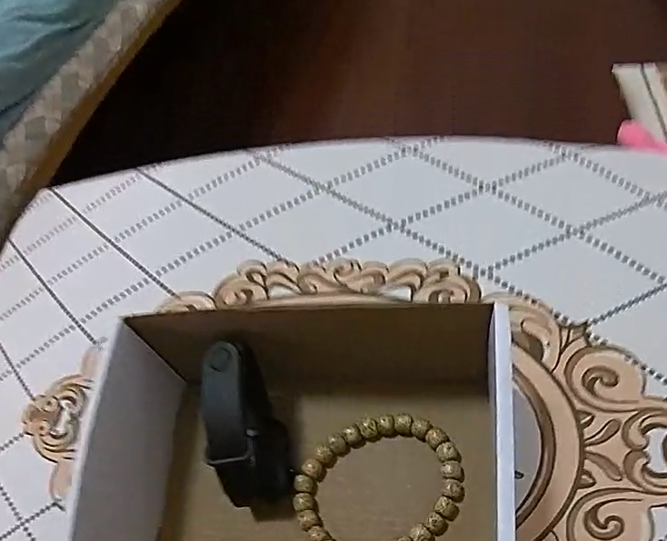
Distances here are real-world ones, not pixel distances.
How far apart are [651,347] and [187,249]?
0.295 metres

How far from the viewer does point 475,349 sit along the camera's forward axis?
24.2cm

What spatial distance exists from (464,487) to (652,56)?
131.0cm

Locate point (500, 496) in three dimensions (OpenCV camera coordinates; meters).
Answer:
(0.054, 0.074, 0.168)

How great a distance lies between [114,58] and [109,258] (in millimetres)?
510

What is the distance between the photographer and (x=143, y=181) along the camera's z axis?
438mm

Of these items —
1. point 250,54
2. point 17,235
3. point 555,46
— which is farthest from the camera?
point 250,54

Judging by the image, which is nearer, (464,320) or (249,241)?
(464,320)

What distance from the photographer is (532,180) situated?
1.129ft

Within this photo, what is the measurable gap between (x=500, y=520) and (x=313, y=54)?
4.437 ft

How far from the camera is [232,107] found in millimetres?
1280

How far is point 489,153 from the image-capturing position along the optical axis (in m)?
0.366

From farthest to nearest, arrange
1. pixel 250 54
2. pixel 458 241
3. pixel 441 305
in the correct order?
pixel 250 54 > pixel 458 241 > pixel 441 305

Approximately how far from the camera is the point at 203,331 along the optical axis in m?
0.260

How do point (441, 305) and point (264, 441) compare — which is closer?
point (441, 305)

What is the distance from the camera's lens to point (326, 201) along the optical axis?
371 millimetres

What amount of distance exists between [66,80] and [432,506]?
70.7cm

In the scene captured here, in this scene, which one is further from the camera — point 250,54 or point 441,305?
point 250,54

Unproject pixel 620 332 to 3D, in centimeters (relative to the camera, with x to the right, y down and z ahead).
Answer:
(15.0, 2.9, 26.7)

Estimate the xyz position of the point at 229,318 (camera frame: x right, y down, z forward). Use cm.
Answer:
(-4.7, 2.0, 24.9)

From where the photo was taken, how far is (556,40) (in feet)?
4.033

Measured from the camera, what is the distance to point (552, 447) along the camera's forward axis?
0.788 feet

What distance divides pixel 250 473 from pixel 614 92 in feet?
3.802
